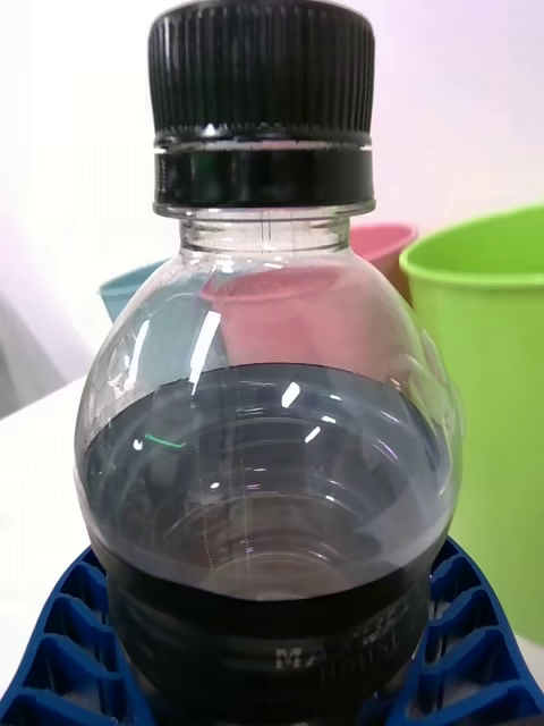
(1) Has the spot at [24, 151] got more than 0.33m of space between it and the camera?
1: Yes 2: No
Solution: 1
(2) Has the spot at [460, 194] got more than 0.6m of space between it and the camera?
1: No 2: Yes
Solution: 1
(3) Has the spot at [31, 252] got more than 1.6m of space between it and the camera?
1: Yes 2: No
Solution: 2
(4) Has the spot at [43, 233] got more than 0.5m of space between it and the camera?
1: No 2: Yes
Solution: 2
(5) Has the spot at [101, 38] got more than 1.1m of space between it and the camera?
1: No 2: Yes
Solution: 1
(6) Has the spot at [405, 77] got more than 0.5m of space between it and the camera?
1: No 2: Yes
Solution: 1
